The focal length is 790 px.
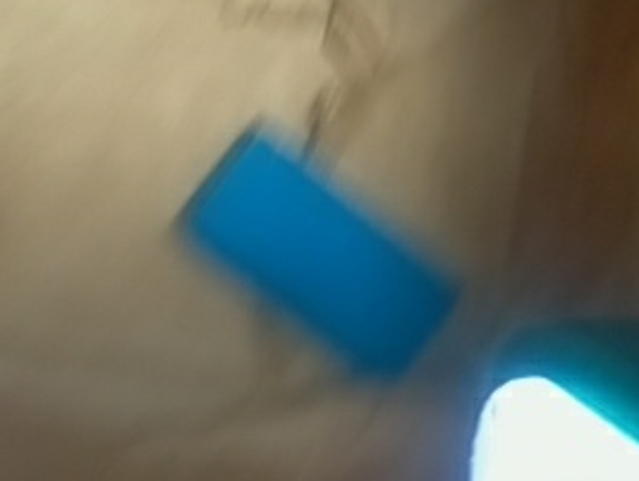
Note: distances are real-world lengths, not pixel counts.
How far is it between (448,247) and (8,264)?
10.7 cm

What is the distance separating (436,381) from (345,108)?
0.233 ft

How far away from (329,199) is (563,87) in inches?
2.54

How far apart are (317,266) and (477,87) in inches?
2.35

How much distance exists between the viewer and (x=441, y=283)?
191 millimetres

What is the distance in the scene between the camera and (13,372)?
187 millimetres

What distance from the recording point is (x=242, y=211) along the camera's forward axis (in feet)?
0.579

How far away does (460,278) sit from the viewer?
205mm

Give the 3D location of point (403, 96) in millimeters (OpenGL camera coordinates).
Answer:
(21, 34, -195)

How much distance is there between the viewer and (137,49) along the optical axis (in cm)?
17.9

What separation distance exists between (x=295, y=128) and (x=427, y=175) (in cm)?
3.4

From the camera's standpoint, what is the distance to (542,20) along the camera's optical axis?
0.646 feet

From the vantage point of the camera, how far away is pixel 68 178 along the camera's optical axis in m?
0.181

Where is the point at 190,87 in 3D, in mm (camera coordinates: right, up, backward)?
(-29, 36, -184)

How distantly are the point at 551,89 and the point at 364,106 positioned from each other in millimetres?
45

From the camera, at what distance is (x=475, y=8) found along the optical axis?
194mm

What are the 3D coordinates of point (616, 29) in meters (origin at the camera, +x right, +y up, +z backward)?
(0.067, 0.047, -0.186)

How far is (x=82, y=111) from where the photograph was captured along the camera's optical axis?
0.179 meters
